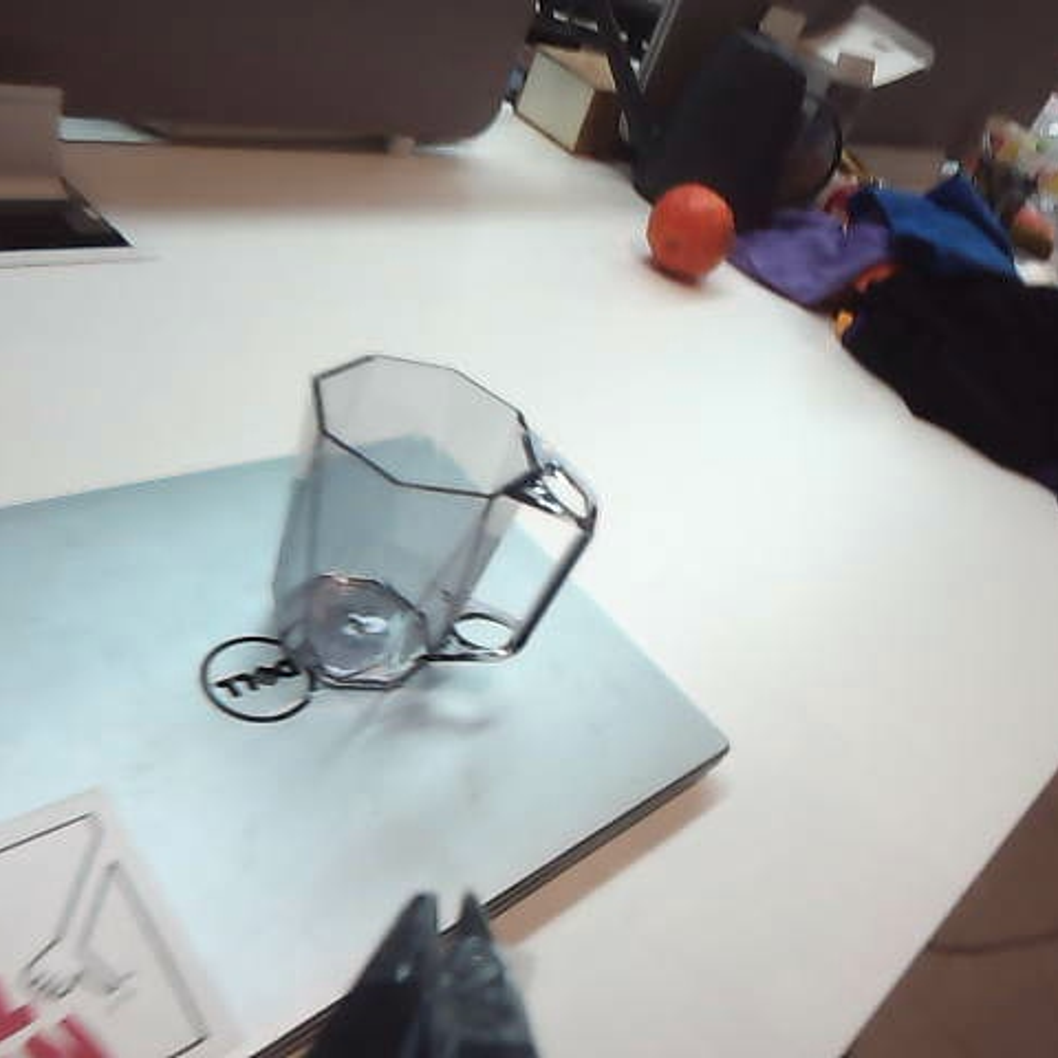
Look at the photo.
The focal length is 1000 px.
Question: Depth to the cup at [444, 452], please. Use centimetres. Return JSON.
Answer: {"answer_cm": 37}

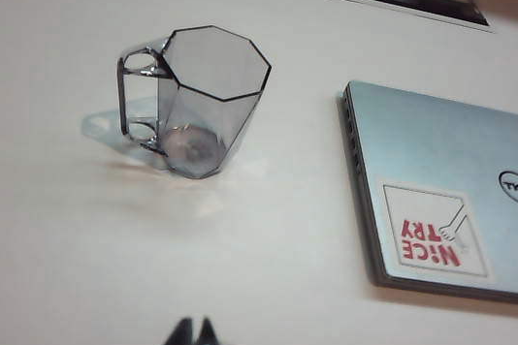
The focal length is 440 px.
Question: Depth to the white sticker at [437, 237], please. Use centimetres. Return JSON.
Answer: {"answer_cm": 37}

